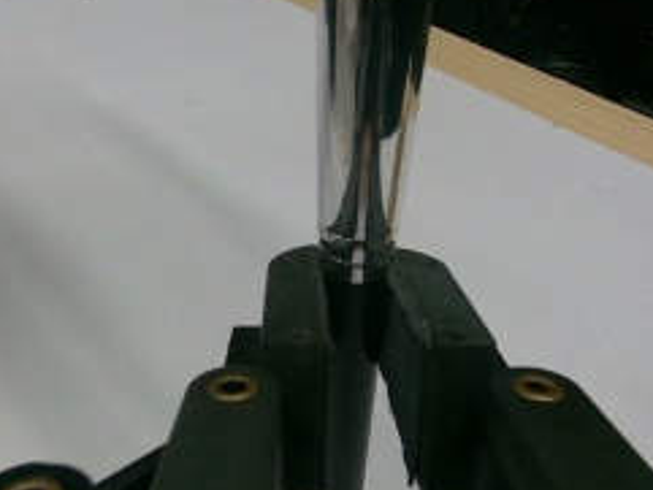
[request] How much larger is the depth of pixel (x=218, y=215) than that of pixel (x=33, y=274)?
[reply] approximately 3.7 cm
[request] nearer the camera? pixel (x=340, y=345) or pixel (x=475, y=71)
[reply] pixel (x=340, y=345)
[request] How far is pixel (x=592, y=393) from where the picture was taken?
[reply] approximately 21.8 cm
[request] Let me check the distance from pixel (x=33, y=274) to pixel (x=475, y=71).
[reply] approximately 34.8 cm
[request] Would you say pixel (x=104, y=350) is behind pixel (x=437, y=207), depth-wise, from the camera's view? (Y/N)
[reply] N
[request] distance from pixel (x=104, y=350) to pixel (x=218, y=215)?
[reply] approximately 8.8 cm
